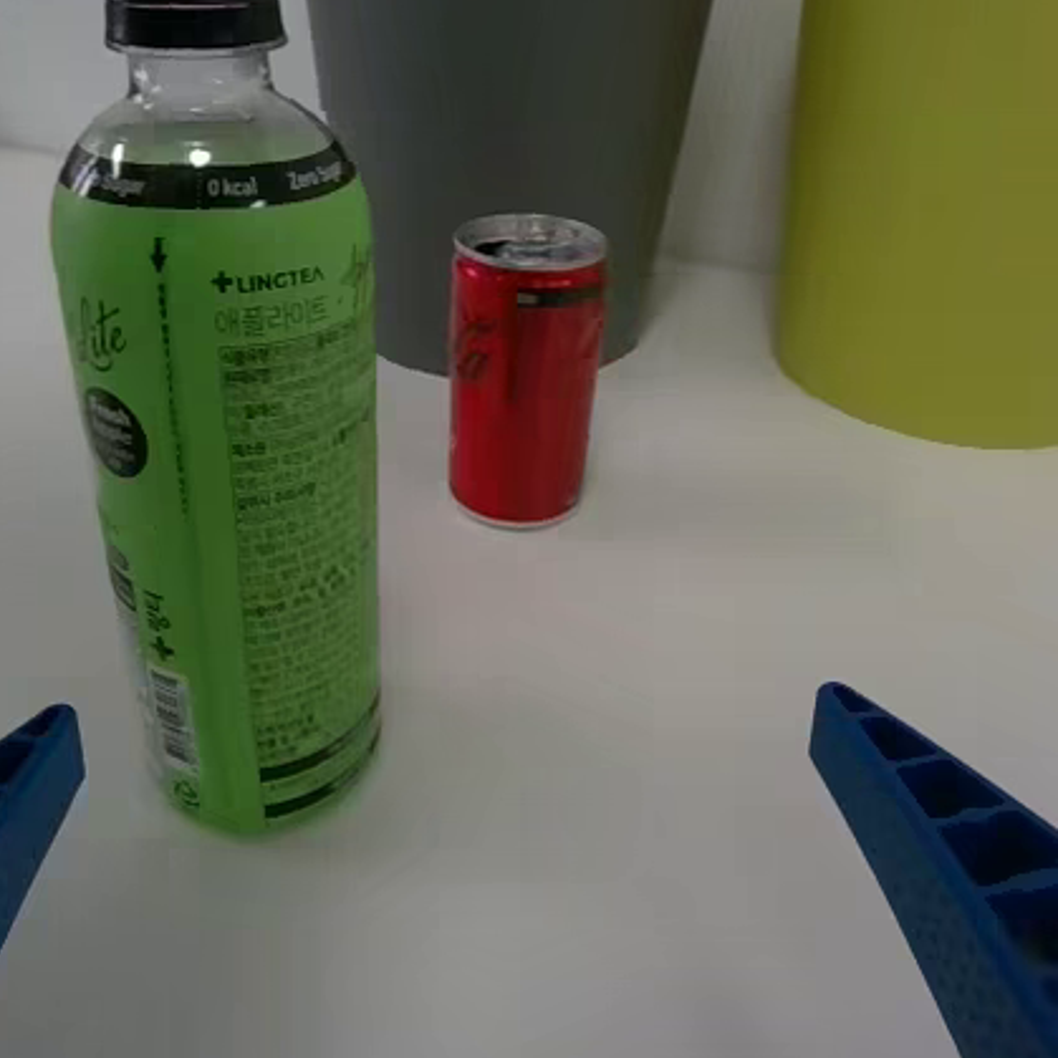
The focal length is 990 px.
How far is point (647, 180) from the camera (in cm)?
45.0
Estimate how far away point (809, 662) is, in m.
0.308
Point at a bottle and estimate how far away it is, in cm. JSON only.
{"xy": [213, 273], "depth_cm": 17.3}
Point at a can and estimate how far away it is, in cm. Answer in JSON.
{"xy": [526, 314], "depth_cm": 32.3}
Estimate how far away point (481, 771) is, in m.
0.270
